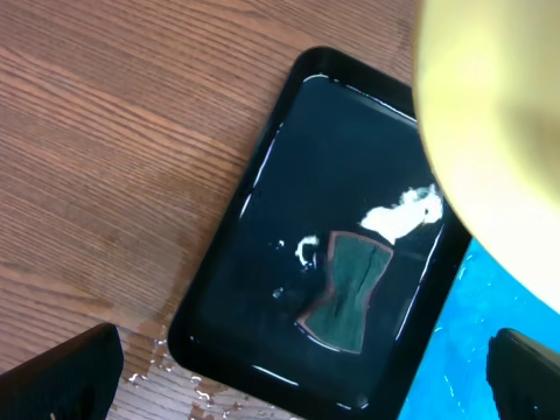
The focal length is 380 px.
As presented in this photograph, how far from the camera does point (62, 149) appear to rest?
0.328 m

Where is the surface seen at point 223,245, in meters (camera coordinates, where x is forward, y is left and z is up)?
(0.321, 0.047, -0.030)

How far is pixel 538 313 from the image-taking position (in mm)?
322

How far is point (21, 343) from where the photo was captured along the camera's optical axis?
319 millimetres

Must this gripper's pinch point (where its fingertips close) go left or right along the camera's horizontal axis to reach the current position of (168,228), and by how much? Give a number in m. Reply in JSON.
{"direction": "left", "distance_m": 0.099}

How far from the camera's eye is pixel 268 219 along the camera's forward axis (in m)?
0.324

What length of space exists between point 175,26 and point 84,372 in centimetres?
32.3

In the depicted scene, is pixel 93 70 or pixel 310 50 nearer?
pixel 310 50

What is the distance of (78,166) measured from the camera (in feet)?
1.074

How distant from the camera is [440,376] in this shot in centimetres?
31.9

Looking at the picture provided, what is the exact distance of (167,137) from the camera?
1.081 ft

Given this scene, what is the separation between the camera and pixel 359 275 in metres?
0.305

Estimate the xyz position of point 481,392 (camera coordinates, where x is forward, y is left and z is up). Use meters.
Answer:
(0.318, -0.177, -0.161)

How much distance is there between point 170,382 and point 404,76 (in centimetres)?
33.3

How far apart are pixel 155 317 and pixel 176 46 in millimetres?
232

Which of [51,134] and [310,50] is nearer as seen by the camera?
[310,50]

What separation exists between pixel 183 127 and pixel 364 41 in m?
0.178

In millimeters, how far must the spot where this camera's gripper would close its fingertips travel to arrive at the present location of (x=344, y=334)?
222

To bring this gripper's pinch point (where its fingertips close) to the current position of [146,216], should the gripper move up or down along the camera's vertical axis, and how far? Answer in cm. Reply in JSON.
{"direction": "up", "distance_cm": 2.9}

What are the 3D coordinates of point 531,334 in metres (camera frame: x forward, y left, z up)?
(0.321, -0.225, -0.111)

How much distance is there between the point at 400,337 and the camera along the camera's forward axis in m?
0.318

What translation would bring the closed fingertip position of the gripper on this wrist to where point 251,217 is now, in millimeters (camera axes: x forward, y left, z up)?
(229, 29, 28)

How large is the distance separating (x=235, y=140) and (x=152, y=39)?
114 millimetres

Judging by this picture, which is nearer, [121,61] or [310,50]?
[310,50]

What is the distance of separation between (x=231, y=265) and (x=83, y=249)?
0.123m
